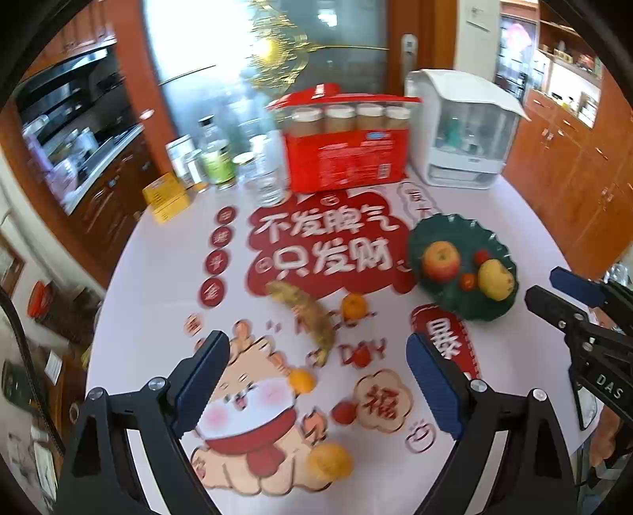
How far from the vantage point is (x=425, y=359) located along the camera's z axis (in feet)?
0.299

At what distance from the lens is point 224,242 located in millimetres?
474

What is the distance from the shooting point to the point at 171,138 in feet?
1.715

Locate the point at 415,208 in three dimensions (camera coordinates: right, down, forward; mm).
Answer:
(225, -134, 500)

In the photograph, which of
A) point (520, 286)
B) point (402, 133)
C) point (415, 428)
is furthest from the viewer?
point (402, 133)

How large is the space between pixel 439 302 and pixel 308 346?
0.211 meters

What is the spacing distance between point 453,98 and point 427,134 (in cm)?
11.6

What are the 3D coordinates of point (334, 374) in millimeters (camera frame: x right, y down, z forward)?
(26, 147, 315)

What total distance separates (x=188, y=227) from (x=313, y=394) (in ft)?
1.485

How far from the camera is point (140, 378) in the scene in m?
0.309

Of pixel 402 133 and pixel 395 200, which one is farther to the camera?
pixel 395 200

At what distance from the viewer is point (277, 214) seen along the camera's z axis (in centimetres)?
51.1

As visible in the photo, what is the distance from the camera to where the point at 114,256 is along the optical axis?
109.0 cm

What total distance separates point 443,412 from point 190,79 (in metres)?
0.744

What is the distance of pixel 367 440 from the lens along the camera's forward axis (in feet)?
0.841

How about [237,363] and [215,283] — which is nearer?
[237,363]

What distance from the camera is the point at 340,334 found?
34.9 centimetres
